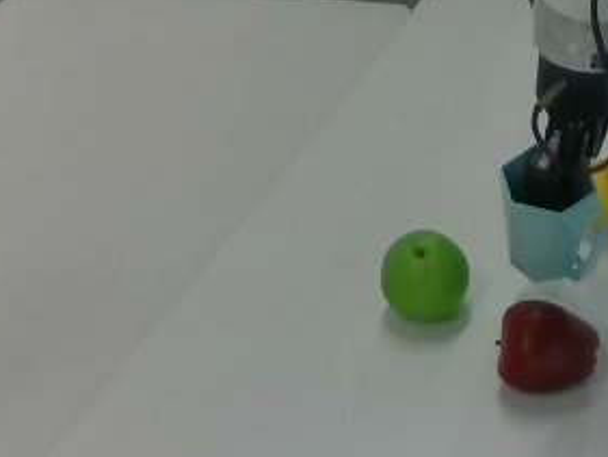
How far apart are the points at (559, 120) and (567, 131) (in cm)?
1.2
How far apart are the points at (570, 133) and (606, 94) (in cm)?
4.7
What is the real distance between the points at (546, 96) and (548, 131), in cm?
3.0
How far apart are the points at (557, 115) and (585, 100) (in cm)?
3.0
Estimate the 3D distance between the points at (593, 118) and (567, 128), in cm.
2.4
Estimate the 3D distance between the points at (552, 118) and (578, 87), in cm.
4.2
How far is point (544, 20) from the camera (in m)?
1.01
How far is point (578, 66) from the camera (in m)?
1.02
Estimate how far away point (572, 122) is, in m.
1.07
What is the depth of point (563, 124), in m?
1.07
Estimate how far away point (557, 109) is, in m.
1.06
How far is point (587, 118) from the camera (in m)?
1.06
